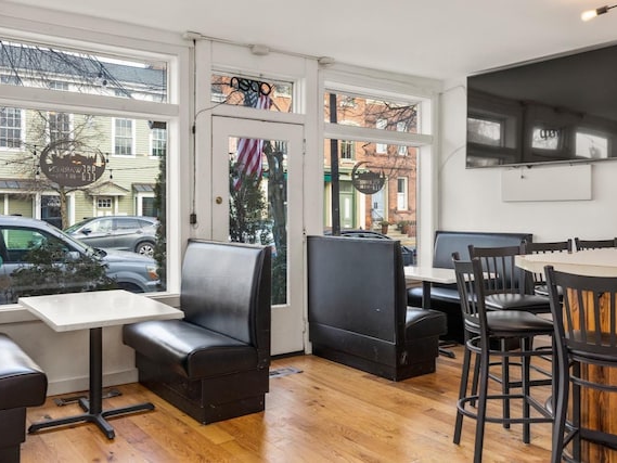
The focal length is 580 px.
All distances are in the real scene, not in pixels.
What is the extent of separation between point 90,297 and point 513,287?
268 cm

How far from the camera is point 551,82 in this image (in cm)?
516

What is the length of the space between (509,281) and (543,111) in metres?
1.60

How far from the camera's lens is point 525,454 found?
2.94 metres

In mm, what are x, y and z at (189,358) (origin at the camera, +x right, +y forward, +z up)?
(-681, 3310, -725)

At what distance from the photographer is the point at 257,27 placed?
4.40m

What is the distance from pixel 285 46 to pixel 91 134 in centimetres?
174

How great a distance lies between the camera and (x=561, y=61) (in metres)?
5.09

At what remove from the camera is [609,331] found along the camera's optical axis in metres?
2.29

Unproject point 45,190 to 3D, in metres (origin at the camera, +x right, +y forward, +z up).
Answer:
(-1.87, 4.13, 0.29)

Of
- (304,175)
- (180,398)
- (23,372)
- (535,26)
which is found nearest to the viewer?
(23,372)

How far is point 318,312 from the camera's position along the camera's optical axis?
5.03m

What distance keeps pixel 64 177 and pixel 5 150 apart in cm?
41

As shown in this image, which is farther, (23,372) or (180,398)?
(180,398)

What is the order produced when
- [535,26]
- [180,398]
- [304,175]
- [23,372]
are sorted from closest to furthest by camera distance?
[23,372] → [180,398] → [535,26] → [304,175]

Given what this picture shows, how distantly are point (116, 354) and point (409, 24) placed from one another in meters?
3.30

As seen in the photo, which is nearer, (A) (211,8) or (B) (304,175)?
(A) (211,8)

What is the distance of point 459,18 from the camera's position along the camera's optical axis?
4.20 m

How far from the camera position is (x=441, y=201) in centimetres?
631

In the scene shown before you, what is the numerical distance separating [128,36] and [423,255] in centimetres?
372

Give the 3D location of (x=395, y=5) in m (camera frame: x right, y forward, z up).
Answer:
(0.60, 3.95, 1.55)

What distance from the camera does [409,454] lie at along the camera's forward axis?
2.99 m

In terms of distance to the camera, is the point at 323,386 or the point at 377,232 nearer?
the point at 323,386
